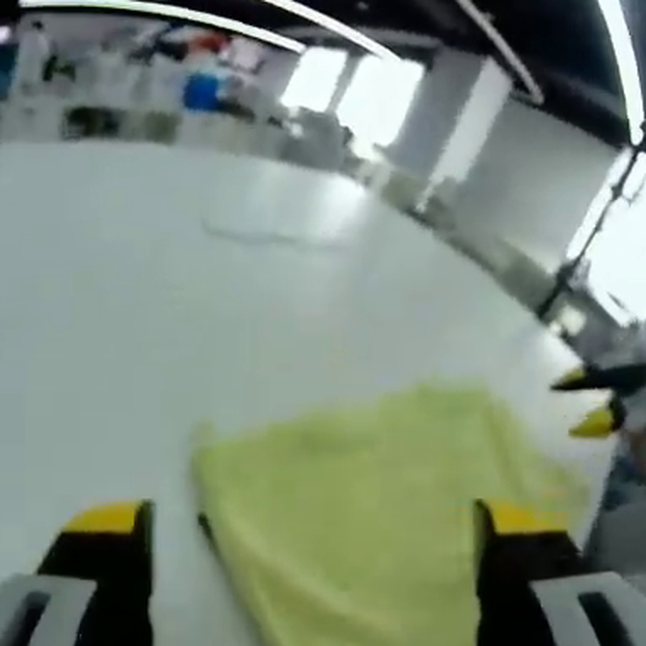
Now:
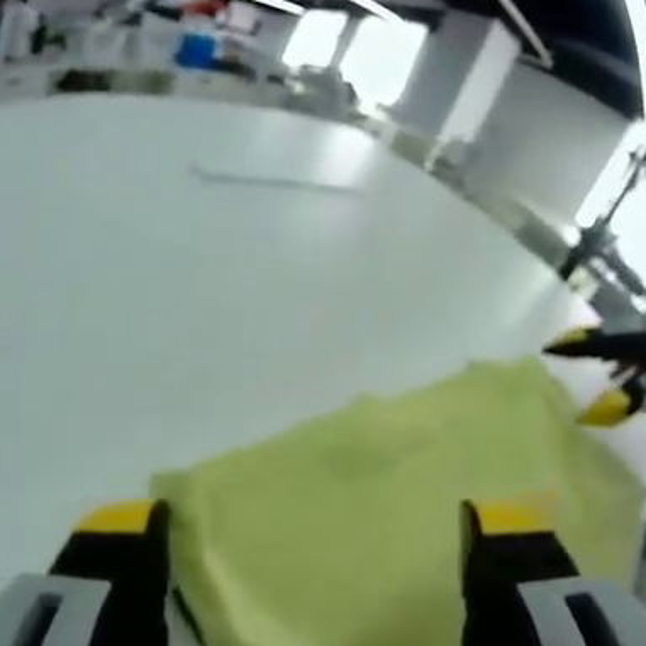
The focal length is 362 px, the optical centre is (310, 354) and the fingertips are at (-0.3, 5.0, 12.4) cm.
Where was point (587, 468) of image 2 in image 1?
[532, 473]
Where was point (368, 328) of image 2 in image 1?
[348, 357]
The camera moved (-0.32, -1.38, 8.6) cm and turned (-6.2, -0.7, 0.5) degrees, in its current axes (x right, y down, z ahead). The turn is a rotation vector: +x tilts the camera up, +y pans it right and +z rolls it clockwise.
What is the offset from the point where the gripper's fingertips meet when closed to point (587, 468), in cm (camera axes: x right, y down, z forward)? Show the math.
Match in image 1: (532, 473)
Lens distortion: too large to triangulate
Depth ≈ 22.7 cm
Right of the camera ≈ 23.3 cm
Down from the camera ≈ 9.6 cm
Offset = (right, down, depth) − fingertips = (23.3, 9.6, 22.7) − (-0.3, 5.0, 12.4) = (23.6, 4.6, 10.3) cm
Between the fingers? no
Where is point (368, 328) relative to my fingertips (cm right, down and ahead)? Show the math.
Match in image 1: (348, 357)
Lens distortion: too large to triangulate
Depth ≈ 26.5 cm
Right of the camera = (x − centre x) × depth / focal length = (368 − 310) × 26.5 / 362 = 4.2 cm
Down from the camera = (y − centre y) × depth / focal length = (328 − 354) × 26.5 / 362 = -1.9 cm
Offset = (right, down, depth) − fingertips = (4.2, -1.9, 26.5) − (-0.3, 5.0, 12.4) = (4.5, -6.9, 14.1) cm
Between the fingers? no
